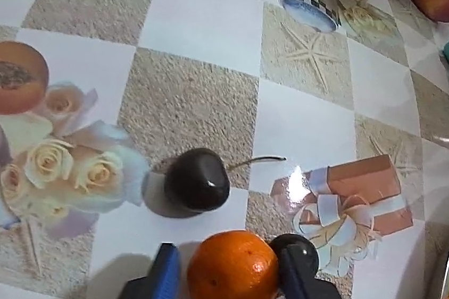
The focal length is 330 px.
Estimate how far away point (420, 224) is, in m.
0.192
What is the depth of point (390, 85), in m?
0.215
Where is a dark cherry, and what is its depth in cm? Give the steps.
Pixel: (198, 183)
Edge pixels: (164, 192), (226, 171)
Size in pixels = sqrt((226 - 164)^2 + (192 - 171)^2) = 65 px
Physical size: about 2.7 cm
Depth = focal length * physical size / size in pixels = 330 * 2.7 / 65 = 13.7 cm
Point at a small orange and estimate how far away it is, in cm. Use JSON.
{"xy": [233, 276], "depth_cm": 11.2}
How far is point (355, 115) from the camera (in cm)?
19.3
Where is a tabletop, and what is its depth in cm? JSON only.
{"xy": [200, 21], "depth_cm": 17.1}
